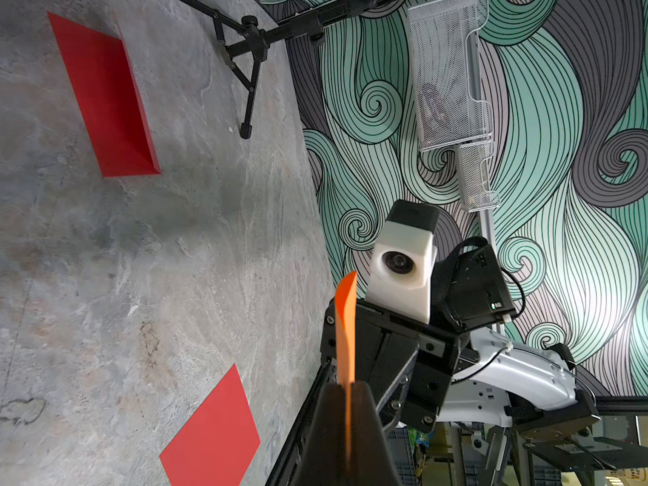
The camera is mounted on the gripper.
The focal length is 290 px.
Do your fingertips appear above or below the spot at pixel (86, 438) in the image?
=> above
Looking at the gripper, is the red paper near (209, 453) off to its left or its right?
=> left
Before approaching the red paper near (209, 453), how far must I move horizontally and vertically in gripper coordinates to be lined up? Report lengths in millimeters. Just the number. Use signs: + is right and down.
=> [-145, 246]
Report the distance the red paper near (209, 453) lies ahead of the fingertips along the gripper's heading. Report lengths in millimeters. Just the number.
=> 114
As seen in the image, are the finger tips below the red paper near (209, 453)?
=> no
